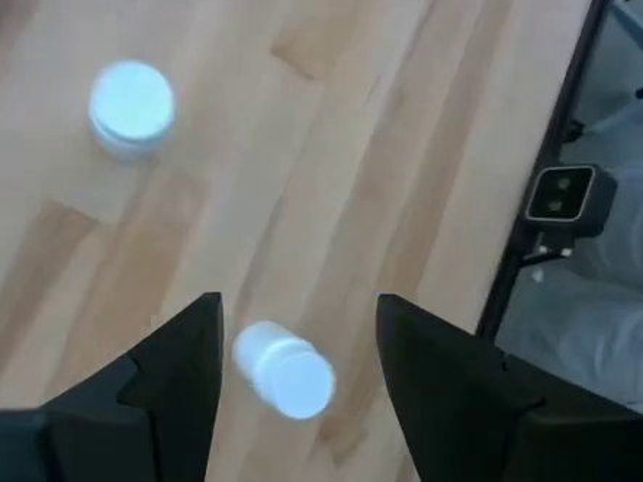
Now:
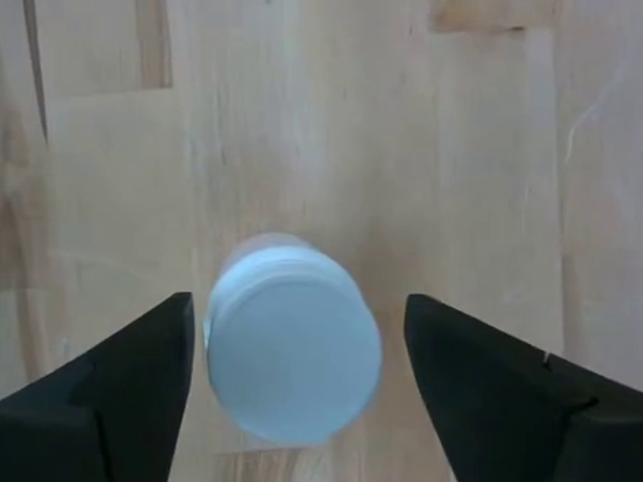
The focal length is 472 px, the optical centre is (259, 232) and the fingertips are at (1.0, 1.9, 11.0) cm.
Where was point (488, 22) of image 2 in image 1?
[300, 63]
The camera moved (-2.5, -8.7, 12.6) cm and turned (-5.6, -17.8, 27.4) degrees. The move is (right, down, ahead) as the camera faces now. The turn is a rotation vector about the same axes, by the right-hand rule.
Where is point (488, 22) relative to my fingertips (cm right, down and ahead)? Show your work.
In image 1: (300, 63)
Lens distortion: small
Without the rotation = (300, 63) rotated by (5.6, 17.8, -27.4) degrees = (350, -36)
Disparity in x = 350 - 488 = -138 px
Pixels from centre = 350 - 259 = 91 px
Depth = (focal length · move right - pixels from centre · move ahead) / disparity = (472 · (-2.5) - 91 · 12.6) / (-138) = (-1180 - 1146.6) / (-138) = -2326.6 / (-138) = 16.9 cm
Right of the camera = (x - centre x) · depth / focal length = (488 - 259) · 16.9 / 472 = 8.2 cm
Down from the camera = (y - centre y) · depth / focal length = (22 - 232) · 16.9 / 472 = -7.5 cm
From the fingertips = (right, down, depth) - fingertips = (8.2, -7.5, 16.9) - (1.0, 1.9, 11.0) = (7.2, -9.4, 5.9) cm
Between the fingers? no
